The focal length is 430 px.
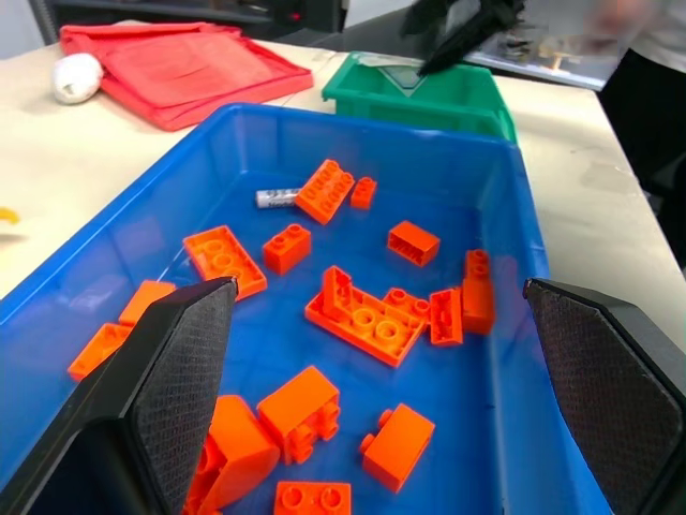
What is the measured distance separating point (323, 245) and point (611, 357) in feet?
0.78

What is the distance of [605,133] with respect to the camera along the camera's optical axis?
0.53 m

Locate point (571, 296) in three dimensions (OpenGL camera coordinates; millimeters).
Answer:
(45, -7, -83)

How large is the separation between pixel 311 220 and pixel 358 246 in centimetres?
4.4

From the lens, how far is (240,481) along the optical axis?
0.537ft

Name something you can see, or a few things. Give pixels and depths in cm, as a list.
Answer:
- orange brick [326,190]: 32.6 cm
- blue bin [129,194]: 23.2 cm

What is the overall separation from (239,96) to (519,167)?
1.104 feet

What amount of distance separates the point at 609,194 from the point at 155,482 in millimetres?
459

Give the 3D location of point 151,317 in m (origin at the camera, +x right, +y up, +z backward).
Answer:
(-0.033, -0.010, -0.072)

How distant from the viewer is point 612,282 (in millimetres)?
299

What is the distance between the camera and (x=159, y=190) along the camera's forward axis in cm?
25.1

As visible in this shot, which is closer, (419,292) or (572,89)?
(419,292)

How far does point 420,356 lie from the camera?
0.757 feet

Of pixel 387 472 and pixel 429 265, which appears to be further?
pixel 429 265

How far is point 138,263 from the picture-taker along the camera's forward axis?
0.792 feet

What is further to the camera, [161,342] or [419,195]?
[419,195]

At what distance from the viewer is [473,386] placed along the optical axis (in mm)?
219

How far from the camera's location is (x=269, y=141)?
34.8cm
